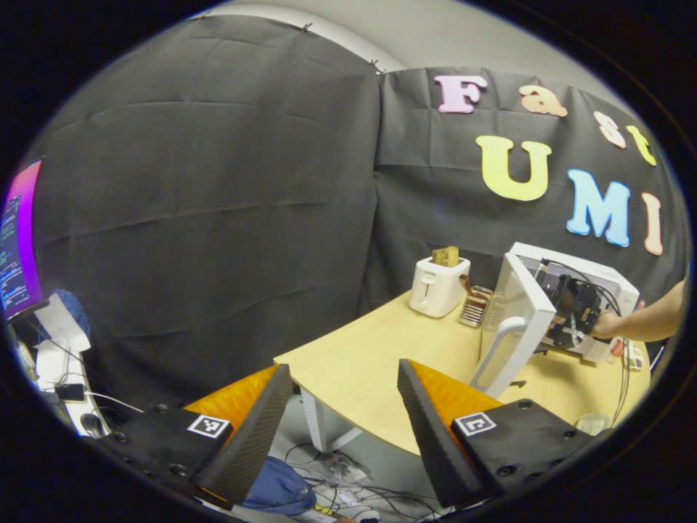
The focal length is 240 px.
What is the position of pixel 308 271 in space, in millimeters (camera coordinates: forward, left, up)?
(923, 163, -45)

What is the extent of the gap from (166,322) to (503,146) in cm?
154.4

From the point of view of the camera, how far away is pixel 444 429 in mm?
62

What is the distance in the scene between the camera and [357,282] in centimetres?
114.2

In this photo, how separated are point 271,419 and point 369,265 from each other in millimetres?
1162

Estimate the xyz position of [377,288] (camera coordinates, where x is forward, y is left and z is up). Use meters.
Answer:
(1.264, -0.158, -0.166)

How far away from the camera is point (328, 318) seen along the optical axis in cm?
105.0

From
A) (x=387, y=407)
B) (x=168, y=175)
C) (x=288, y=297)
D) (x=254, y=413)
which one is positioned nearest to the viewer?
(x=254, y=413)

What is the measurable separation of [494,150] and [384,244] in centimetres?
79.1

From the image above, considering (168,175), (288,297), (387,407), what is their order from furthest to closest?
1. (288,297)
2. (168,175)
3. (387,407)

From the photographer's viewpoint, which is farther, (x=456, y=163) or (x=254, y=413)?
(x=456, y=163)

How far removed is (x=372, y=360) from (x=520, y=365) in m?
0.329

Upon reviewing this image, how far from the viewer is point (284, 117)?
695mm

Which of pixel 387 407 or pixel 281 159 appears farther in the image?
pixel 281 159

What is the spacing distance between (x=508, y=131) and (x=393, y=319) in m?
1.094

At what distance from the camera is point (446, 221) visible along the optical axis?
0.996 metres

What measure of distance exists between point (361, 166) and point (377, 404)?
1050 mm

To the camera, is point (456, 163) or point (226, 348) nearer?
point (226, 348)

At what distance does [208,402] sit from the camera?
3.02 inches

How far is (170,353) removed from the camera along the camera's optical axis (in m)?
0.557

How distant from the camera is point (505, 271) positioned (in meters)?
0.491

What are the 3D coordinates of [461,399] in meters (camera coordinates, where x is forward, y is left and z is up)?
(0.084, -0.055, -0.075)

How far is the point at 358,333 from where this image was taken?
588mm
